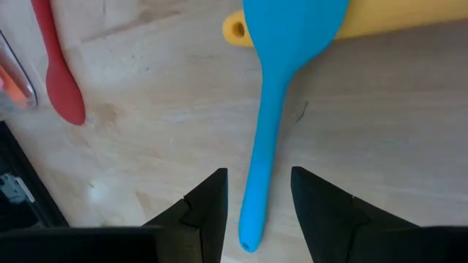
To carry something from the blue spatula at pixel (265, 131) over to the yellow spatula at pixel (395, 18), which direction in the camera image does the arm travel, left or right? right
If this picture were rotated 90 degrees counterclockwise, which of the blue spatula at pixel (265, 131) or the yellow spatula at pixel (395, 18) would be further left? the yellow spatula
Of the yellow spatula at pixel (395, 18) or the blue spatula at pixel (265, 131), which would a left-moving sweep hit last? the blue spatula
